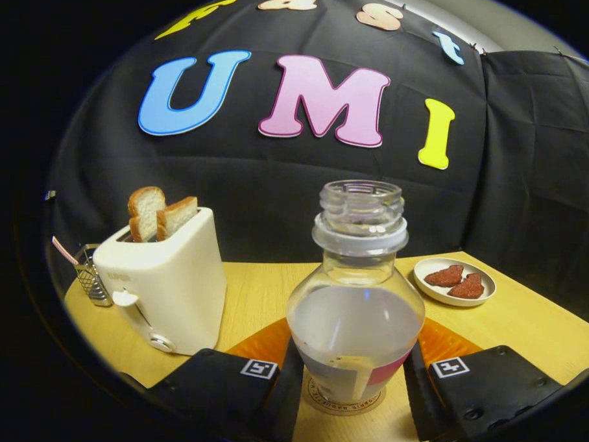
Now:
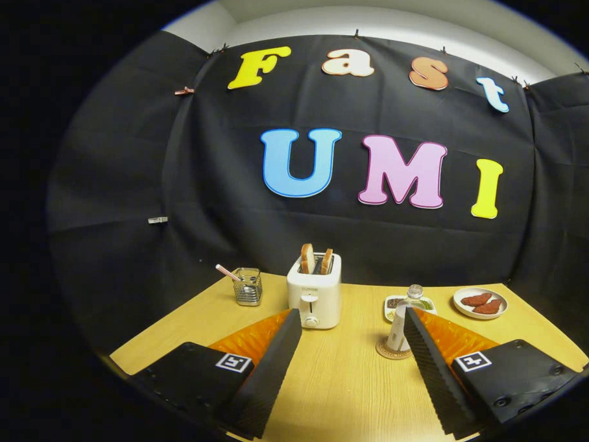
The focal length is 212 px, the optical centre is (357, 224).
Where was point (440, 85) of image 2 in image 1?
[391, 27]
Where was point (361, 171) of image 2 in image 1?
[268, 95]
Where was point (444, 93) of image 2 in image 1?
[393, 34]
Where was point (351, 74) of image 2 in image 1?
[288, 8]
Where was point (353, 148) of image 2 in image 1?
[262, 69]
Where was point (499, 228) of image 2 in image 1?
[449, 183]
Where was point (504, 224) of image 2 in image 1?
[454, 180]
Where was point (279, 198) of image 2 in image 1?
[151, 139]
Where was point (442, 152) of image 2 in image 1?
[384, 81]
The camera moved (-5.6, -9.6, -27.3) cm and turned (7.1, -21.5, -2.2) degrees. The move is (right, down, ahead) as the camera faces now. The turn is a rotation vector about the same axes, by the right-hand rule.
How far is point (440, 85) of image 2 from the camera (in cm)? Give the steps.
Match in image 1: (391, 27)
Lens distortion: too large to triangulate
Depth by eye ≈ 73.0 cm
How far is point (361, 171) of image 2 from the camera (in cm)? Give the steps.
Match in image 1: (268, 95)
Lens distortion: too large to triangulate
Depth by eye ≈ 76.1 cm
